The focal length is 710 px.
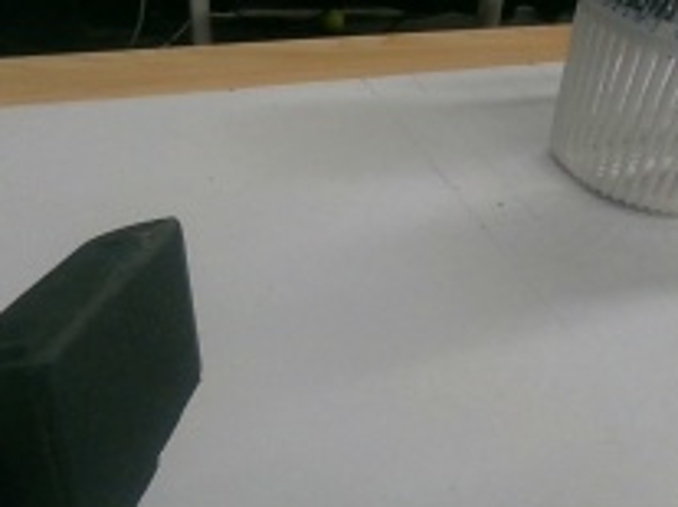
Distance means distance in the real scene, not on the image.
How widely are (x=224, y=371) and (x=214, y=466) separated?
40 millimetres

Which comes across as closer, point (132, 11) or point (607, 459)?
point (607, 459)

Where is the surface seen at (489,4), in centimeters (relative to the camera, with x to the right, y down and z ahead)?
(38.1, -62.1, 178.8)

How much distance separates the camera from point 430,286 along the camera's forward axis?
0.958 feet

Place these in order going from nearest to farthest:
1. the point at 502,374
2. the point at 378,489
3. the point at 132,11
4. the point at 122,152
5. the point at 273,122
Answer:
1. the point at 378,489
2. the point at 502,374
3. the point at 122,152
4. the point at 273,122
5. the point at 132,11

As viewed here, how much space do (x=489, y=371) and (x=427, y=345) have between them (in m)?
0.025

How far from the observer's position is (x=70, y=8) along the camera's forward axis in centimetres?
153.2

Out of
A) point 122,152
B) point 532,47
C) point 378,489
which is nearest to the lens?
point 378,489

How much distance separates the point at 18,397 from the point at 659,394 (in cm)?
23.9

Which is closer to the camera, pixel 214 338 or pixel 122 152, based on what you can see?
pixel 214 338

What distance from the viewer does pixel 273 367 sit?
252 millimetres

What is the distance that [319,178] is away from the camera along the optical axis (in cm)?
34.7

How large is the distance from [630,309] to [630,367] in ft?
0.114

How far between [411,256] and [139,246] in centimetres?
21.8

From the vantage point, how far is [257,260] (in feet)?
0.974

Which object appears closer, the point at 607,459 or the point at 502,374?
the point at 607,459

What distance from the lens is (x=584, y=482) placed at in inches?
8.68

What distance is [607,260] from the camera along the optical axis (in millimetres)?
313

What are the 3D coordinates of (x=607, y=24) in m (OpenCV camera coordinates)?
(0.118, -0.100, 0.305)

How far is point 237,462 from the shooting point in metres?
0.221

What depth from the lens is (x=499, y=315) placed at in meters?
0.280

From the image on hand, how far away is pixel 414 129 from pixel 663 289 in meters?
0.160

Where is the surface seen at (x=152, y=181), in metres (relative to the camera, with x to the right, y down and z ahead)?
(-0.083, -0.032, 0.335)
